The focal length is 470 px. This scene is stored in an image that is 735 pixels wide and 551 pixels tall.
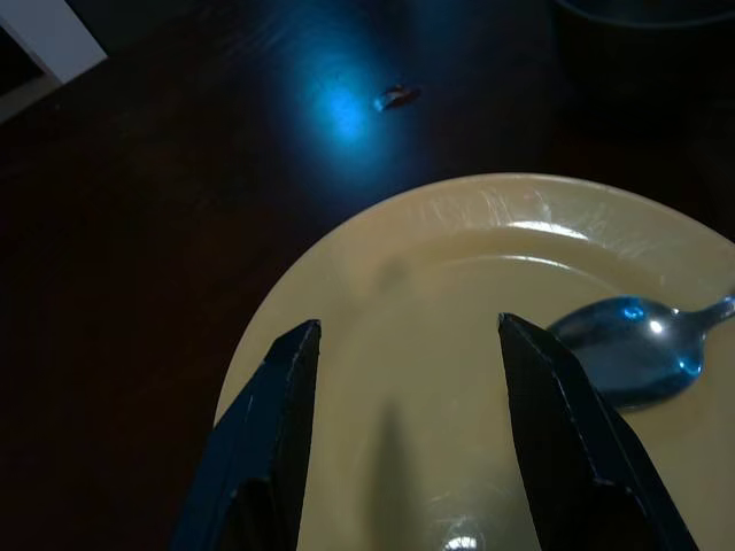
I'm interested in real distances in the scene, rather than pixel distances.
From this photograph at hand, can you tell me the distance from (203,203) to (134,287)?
5.9 centimetres

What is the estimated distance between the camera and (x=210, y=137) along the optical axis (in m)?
0.306

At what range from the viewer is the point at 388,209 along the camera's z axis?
0.685 ft

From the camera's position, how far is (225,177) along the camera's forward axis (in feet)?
0.908

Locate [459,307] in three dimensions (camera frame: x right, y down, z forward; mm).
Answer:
(35, 13, 187)

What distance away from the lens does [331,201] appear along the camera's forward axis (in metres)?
0.240

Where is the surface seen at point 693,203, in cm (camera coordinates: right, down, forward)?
(12.8, -2.8, 18.7)

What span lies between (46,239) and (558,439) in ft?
1.028

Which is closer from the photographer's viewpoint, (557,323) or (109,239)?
(557,323)

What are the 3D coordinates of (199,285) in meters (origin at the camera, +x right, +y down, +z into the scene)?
(-0.084, 0.006, 0.230)

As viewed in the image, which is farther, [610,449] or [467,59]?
[467,59]

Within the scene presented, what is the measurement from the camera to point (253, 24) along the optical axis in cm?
38.3

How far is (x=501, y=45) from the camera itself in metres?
0.285

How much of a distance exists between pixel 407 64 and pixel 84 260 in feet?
0.739

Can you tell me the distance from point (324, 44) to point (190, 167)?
0.135 metres

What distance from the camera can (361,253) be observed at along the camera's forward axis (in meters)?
0.203

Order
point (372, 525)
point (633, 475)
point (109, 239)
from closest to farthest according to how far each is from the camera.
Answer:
point (633, 475), point (372, 525), point (109, 239)

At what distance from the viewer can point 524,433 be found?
9.3 cm

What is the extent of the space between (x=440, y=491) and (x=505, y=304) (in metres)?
0.072

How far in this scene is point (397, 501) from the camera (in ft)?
0.494

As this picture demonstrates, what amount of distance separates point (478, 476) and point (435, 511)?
0.056 feet

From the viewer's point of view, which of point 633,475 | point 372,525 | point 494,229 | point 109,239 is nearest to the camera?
point 633,475

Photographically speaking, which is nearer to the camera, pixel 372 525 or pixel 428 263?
pixel 372 525
